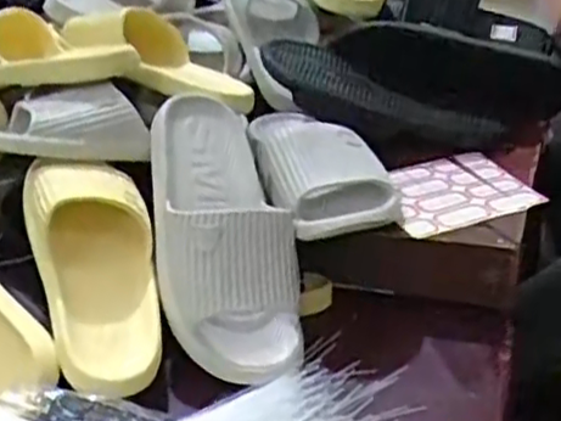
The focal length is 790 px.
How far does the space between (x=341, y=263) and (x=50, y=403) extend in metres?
0.276

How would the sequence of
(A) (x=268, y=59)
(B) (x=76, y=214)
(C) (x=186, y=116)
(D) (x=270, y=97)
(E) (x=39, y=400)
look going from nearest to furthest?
(E) (x=39, y=400), (B) (x=76, y=214), (C) (x=186, y=116), (A) (x=268, y=59), (D) (x=270, y=97)

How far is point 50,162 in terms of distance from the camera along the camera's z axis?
706mm

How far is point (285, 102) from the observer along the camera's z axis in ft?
2.938

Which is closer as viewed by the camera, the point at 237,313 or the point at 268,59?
the point at 237,313

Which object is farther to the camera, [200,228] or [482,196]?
[482,196]

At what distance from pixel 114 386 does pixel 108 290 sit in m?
0.084

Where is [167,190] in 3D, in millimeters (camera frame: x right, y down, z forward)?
(-100, -18, 706)

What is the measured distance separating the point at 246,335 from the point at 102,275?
0.421 feet

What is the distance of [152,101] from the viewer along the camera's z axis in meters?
0.844

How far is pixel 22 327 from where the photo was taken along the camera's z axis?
65.3 cm

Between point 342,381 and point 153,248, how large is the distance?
0.645 feet

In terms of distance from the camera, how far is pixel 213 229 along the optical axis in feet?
2.142

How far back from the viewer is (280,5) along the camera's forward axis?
109.9 centimetres

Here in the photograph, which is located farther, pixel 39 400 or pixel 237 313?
pixel 237 313

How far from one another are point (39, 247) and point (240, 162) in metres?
0.199

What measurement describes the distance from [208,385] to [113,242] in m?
0.142

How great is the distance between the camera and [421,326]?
78.0 centimetres

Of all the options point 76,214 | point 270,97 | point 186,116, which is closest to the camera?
point 76,214

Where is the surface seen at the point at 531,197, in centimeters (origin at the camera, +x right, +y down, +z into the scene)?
(23.7, -1.2, 74.3)

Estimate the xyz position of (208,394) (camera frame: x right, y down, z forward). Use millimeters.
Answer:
(-59, 153, 660)

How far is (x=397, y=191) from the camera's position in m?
0.752

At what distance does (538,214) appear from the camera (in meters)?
0.739
